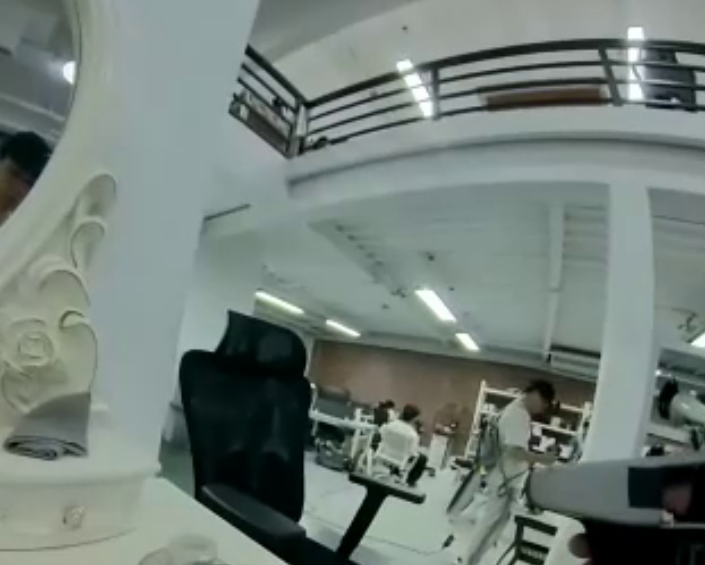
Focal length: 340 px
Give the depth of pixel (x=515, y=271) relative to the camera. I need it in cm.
376.1 cm.
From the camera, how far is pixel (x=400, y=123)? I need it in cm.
300.5 cm.
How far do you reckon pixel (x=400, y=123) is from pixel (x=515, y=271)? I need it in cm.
185.1 cm.
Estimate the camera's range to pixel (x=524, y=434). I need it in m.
2.342 m.
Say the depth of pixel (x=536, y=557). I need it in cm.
215.7 cm.
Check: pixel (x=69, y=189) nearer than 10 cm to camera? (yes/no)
No.
